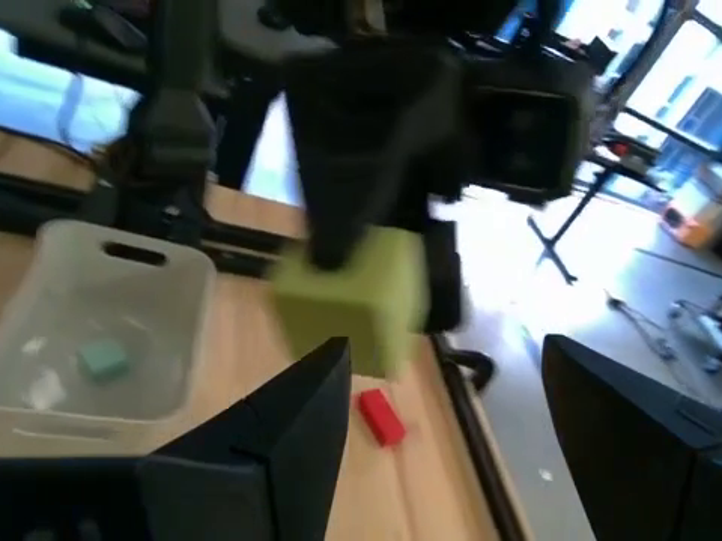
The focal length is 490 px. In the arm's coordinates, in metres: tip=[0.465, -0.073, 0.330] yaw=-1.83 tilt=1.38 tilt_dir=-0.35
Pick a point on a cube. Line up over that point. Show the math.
Cube: at (360, 301)
Where the gripper would land: below the image
Offset right in the image ≈ -0.022 m
Offset up in the image ≈ 0.012 m
Image right, in the arm's axes = (cos(yaw), sin(yaw)) = (cos(-1.83), sin(-1.83)) = (-0.256, -0.967)
Image up, in the arm's axes = (-sin(yaw), cos(yaw)) = (0.967, -0.256)
Move = offset right × image right + offset up × image up = -0.022 × (-0.256, -0.967) + 0.012 × (0.967, -0.256) = (0.017, 0.018) m
Target = tip + move = (0.465, -0.073) + (0.017, 0.018) = (0.482, -0.055) m
Distance to move = √(0.017² + 0.018²) = 0.025 m
Lined up already (within 0.02 m)? 0.025 ≥ 0.02, so no
